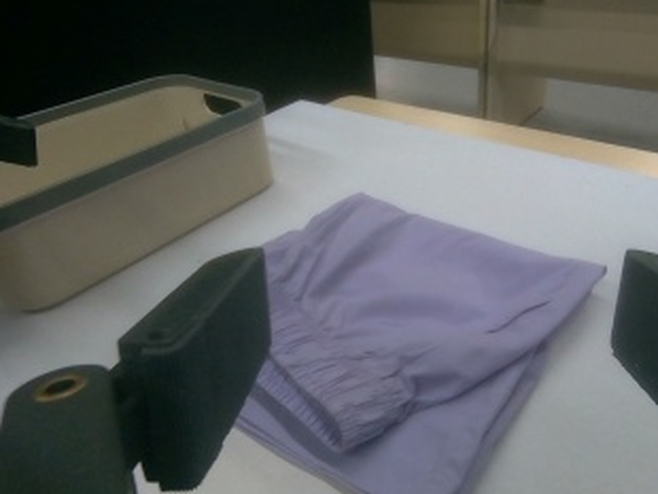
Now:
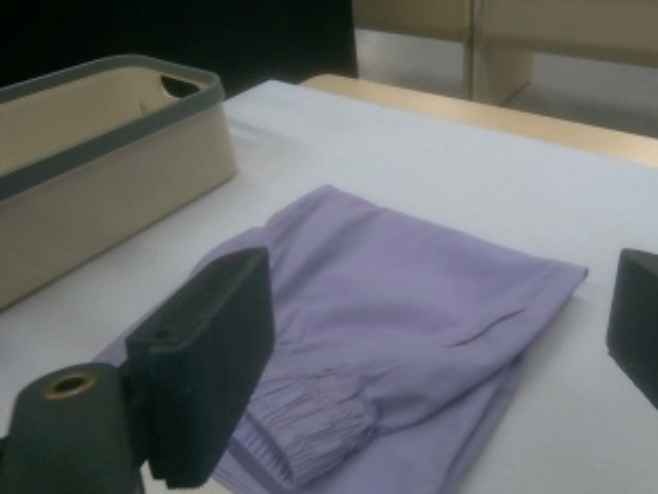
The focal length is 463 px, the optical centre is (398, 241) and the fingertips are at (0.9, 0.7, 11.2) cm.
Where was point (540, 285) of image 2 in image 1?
[561, 281]
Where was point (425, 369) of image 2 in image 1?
[459, 351]
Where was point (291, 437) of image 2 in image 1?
[340, 405]
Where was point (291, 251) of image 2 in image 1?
[329, 250]
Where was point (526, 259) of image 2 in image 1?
[547, 258]
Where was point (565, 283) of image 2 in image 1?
[585, 279]
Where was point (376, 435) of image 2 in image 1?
[414, 410]
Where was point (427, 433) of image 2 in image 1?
[463, 406]
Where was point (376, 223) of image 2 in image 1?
[407, 227]
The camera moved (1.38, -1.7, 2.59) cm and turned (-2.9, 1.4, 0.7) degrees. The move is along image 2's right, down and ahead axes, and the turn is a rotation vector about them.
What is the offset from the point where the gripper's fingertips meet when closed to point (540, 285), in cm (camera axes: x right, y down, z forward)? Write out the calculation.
Match in image 1: (561, 281)
Lens distortion: small
Without the rotation = (561, 281) rotated by (2.9, -1.4, -0.7) degrees = (548, 255)
Parallax in y = 255 - 285 = -30 px
Pixels from centre = 255 - 241 = 14 px
Depth = (focal length * move down - pixels from centre * move ahead) / parallax = (463 * (-1.7) - 14 * 2.59) / (-30) = (-787.1 - 36.26) / (-30) = -823.36 / (-30) = 27.4 cm
Right of the camera = (x - centre x) * depth / focal length = (540 - 398) * 27.4 / 463 = 8.4 cm
Down from the camera = (y - centre y) * depth / focal length = (285 - 241) * 27.4 / 463 = 2.6 cm
From the fingertips = (right, down, depth) - fingertips = (8.4, 2.6, 27.4) - (0.9, 0.7, 11.2) = (7.5, 1.9, 16.2) cm
Would the fingertips close on that exact spot? no
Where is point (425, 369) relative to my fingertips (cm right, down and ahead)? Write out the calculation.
Match in image 1: (459, 351)
Lens distortion: small
Without the rotation = (459, 351) rotated by (2.9, -1.4, -0.7) degrees = (448, 326)
Parallax in y = 326 - 369 = -43 px
Pixels from centre = 326 - 241 = 85 px
Depth = (focal length * move down - pixels from centre * move ahead) / parallax = (463 * (-1.7) - 85 * 2.59) / (-43) = (-787.1 - 220.15) / (-43) = -1007.25 / (-43) = 23.4 cm
Right of the camera = (x - centre x) * depth / focal length = (425 - 398) * 23.4 / 463 = 1.4 cm
Down from the camera = (y - centre y) * depth / focal length = (369 - 241) * 23.4 / 463 = 6.5 cm
From the fingertips = (right, down, depth) - fingertips = (1.4, 6.5, 23.4) - (0.9, 0.7, 11.2) = (0.5, 5.8, 12.2) cm
Would the fingertips close on that exact spot? no
